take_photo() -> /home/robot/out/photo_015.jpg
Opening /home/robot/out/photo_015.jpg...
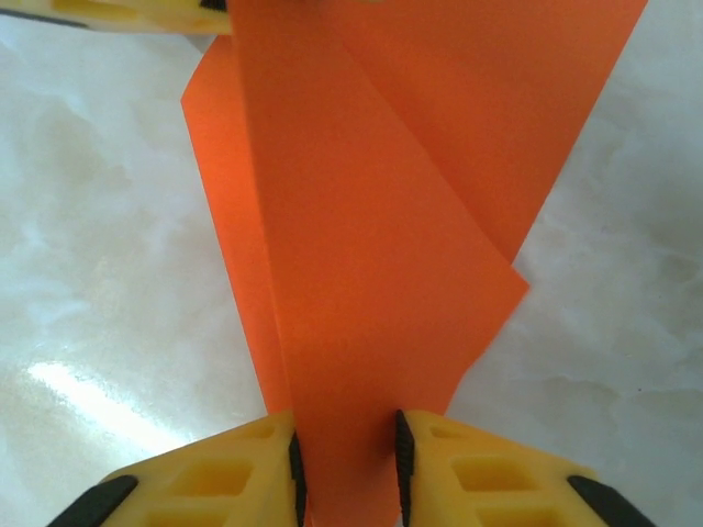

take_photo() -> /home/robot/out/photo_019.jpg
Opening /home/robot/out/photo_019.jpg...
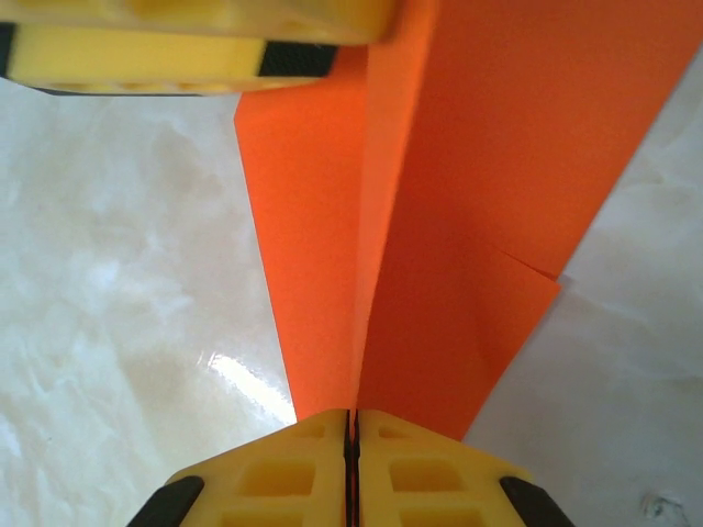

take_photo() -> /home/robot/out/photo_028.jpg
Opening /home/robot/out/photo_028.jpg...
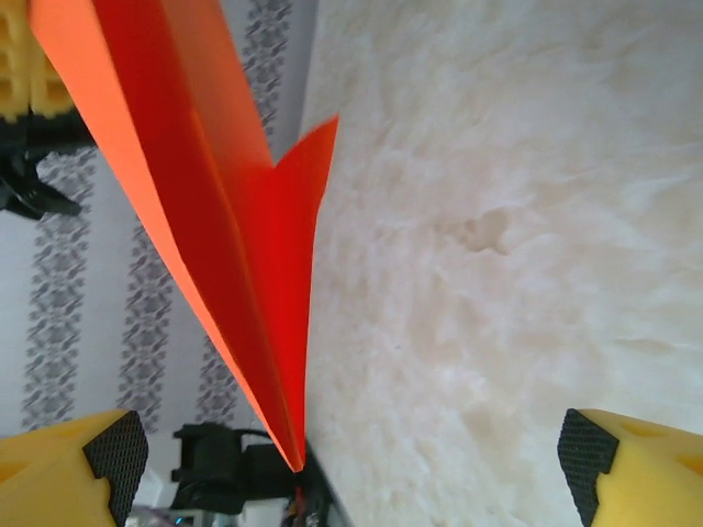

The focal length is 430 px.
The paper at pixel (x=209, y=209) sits 10.0 cm from the camera.
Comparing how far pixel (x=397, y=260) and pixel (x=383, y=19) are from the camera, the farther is pixel (x=383, y=19).
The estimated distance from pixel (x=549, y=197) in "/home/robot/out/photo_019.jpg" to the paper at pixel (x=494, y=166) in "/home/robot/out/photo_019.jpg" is 1.4 cm.
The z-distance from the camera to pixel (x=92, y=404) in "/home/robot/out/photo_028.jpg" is 72.0 cm.
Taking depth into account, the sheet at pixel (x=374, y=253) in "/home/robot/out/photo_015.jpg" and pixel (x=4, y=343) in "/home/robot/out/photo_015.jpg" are 9.9 cm apart.
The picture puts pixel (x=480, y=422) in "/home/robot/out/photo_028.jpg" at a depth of 25.2 cm.
